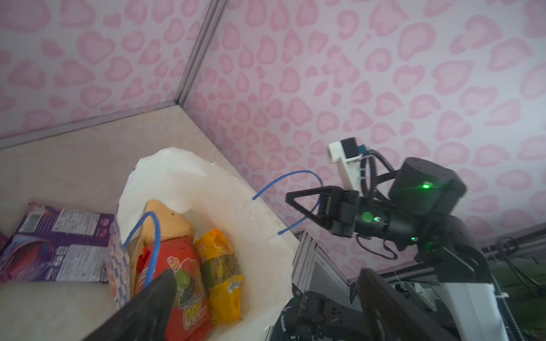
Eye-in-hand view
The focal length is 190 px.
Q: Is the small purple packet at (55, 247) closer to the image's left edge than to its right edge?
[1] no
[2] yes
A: [2]
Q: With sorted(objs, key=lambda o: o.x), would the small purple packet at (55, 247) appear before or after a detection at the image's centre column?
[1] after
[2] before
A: [2]
